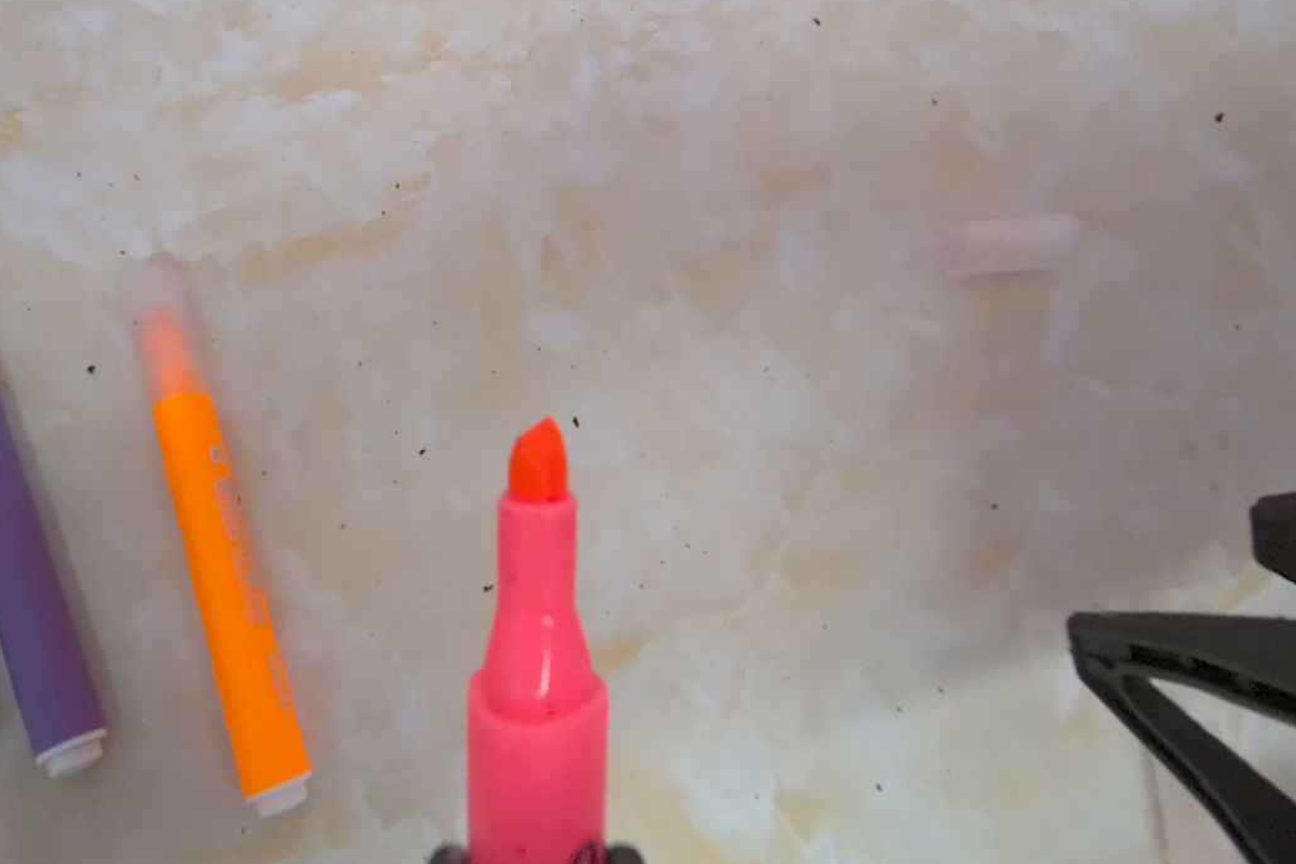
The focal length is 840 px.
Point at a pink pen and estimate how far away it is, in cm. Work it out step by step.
Location: (540, 703)
Endpoints: (468, 792), (605, 796)
Size in pixels = sqrt((605 - 468)^2 + (796 - 792)^2) = 137 px
Actual size: about 1.4 cm
Distance from the camera = focal length * actual size / size in pixels = 840 * 1.4 / 137 = 8.6 cm
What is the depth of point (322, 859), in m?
0.200
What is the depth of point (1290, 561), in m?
0.181
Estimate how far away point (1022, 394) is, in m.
0.247
